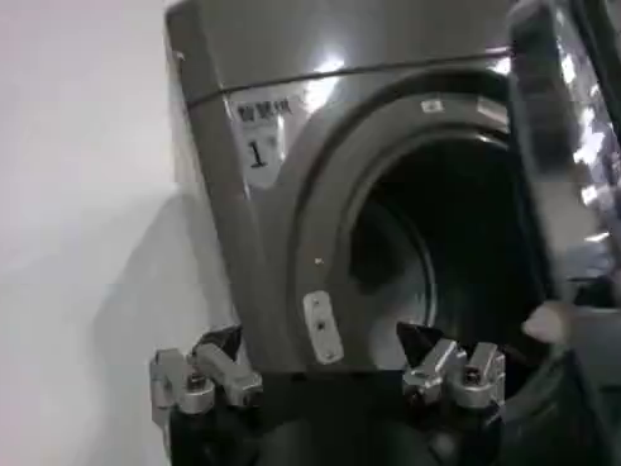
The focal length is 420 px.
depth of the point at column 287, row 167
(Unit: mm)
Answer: 517 millimeters
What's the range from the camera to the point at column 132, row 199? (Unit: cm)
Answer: 115.9 centimeters
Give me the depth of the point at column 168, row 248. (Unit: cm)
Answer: 116.5 centimeters
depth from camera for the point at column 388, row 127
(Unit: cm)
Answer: 56.3 centimeters
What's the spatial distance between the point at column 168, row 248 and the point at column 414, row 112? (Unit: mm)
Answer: 824 millimeters
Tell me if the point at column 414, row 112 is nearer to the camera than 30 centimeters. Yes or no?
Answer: No
